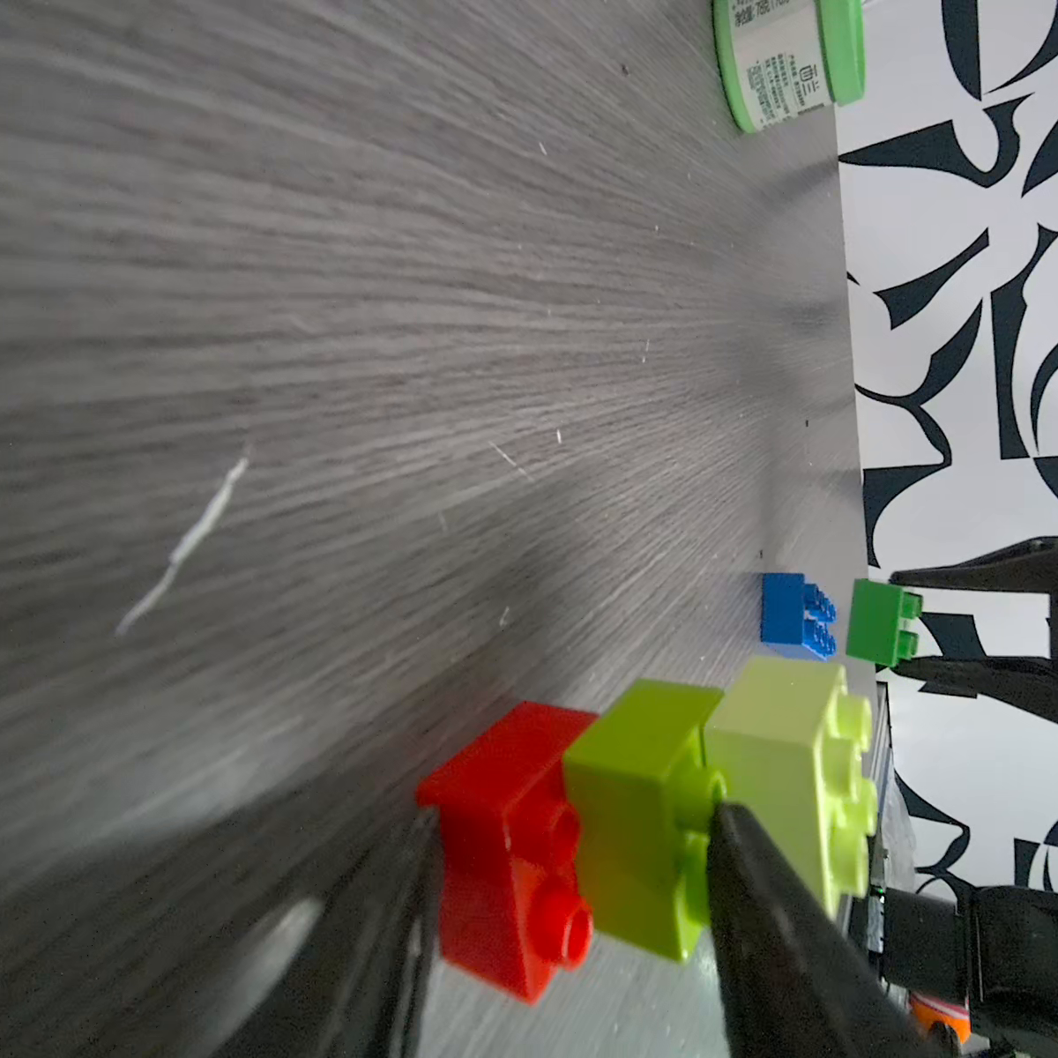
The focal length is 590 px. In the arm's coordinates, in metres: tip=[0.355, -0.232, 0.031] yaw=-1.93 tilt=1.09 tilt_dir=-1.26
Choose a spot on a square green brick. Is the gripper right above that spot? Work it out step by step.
Square green brick: pixel (646, 795)
Spot straight below the gripper: (551, 850)
Error right in the image ≈ -0.001 m
Error up in the image ≈ 0.011 m
Image right, in the arm's axes = (cos(yaw), sin(yaw)) = (cos(-1.93), sin(-1.93)) = (-0.352, -0.936)
Image up, in the arm's axes = (-sin(yaw), cos(yaw)) = (0.936, -0.352)
Move = error right * image right + error up * image up = -0.001 * (-0.352, -0.936) + 0.011 * (0.936, -0.352) = (0.011, -0.003) m
New position = tip + move = (0.355, -0.232) + (0.011, -0.003) = (0.366, -0.235) m
Length of the move = sqrt(0.011^2 + (-0.003)^2) = 0.011 m
Lined up (within 0.02 m)? 0.011 < 0.02, so yes
